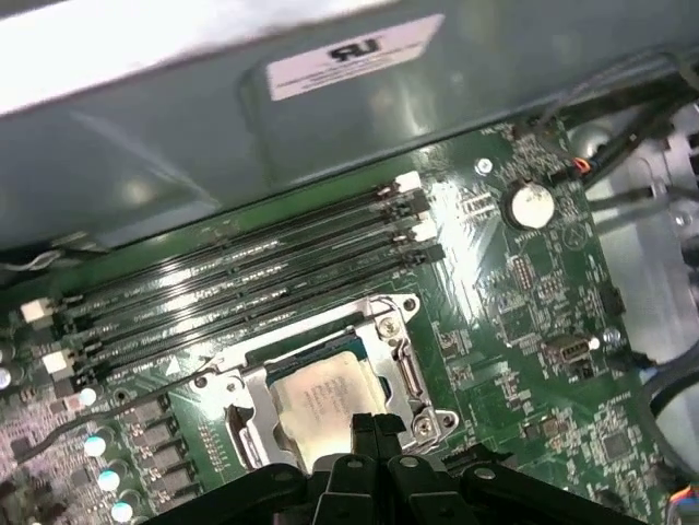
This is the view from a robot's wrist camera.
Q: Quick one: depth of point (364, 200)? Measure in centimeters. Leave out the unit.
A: 18.2
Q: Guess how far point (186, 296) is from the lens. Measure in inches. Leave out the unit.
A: 7.0
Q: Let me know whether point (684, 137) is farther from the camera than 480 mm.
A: no
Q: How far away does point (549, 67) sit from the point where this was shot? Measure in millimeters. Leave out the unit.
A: 131
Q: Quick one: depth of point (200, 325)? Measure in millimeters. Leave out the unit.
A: 179
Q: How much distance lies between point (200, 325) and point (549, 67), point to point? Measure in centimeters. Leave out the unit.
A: 15.7
